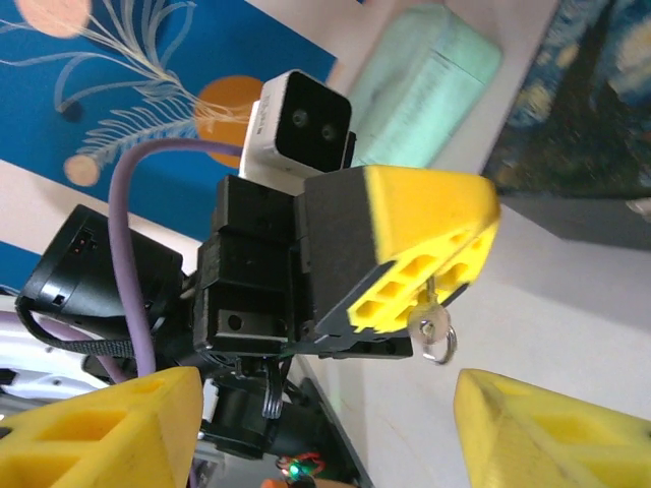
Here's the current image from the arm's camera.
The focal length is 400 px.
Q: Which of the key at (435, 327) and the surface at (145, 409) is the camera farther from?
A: Probably the key at (435, 327).
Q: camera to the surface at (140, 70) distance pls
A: 656 mm from the camera.
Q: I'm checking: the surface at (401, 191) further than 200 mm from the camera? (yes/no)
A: No.
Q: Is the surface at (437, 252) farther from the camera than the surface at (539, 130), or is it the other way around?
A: The surface at (539, 130), it's more distant.
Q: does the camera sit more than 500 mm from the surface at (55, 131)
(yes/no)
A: Yes.
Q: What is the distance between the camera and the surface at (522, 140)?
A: Maybe 260 mm.
